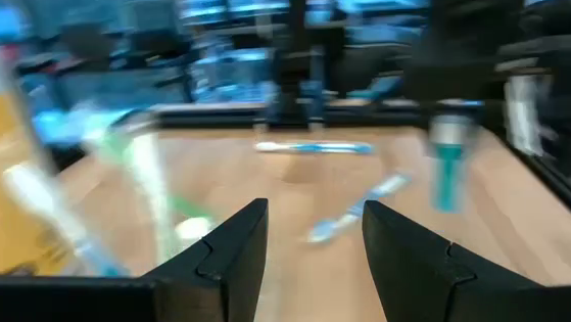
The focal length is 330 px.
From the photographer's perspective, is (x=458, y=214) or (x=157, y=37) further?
(x=157, y=37)

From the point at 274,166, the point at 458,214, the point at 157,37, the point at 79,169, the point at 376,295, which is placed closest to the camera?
the point at 376,295

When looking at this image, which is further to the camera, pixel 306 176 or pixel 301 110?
pixel 301 110

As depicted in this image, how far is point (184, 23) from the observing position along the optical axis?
291.5cm

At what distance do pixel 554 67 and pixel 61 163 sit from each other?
0.659 m

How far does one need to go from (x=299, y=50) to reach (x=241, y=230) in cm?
51.5

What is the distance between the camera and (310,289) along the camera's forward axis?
29.3 cm

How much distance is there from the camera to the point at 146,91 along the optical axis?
3102 mm

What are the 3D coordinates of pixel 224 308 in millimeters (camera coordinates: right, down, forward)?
(-11, 26, 59)

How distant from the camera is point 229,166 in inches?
20.67

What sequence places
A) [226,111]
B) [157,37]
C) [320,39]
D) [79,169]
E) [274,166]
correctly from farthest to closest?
[157,37], [320,39], [226,111], [79,169], [274,166]

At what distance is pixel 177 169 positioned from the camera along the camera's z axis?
1.737ft

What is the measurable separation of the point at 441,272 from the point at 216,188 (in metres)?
0.423

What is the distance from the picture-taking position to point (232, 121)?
2.198 ft

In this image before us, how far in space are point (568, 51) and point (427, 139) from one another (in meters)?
0.343

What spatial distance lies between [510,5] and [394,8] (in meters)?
3.351

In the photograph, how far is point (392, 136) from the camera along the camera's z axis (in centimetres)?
57.7

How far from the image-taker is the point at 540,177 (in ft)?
1.409

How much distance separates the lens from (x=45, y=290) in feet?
0.116

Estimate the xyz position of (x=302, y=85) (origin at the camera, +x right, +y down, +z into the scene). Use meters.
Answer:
(0.032, -0.140, 0.611)

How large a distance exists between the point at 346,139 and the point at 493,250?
302 mm

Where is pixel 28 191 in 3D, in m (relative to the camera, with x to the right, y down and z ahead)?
(-0.139, 0.017, 0.176)
